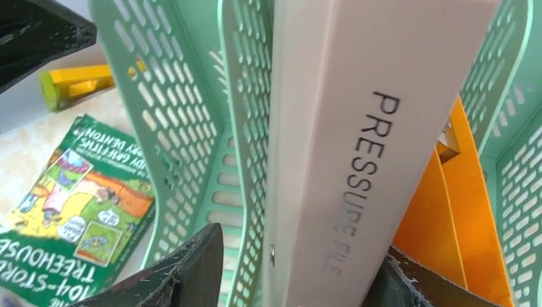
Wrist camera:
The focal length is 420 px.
* **true distance pixel <527, 84> to pixel <43, 133> (cm):** 54.9
* **pixel <115, 20> camera depth (cm):** 27.7
* **deeper object, pixel <43, 133> vs pixel <348, 241>:** pixel <43, 133>
* **camera-to-pixel <196, 137> distance (cm):** 42.5
* **pixel <527, 84> or pixel <83, 77> farther away:** pixel <83, 77>
* **camera depth of pixel <425, 141> (cm):** 7.0
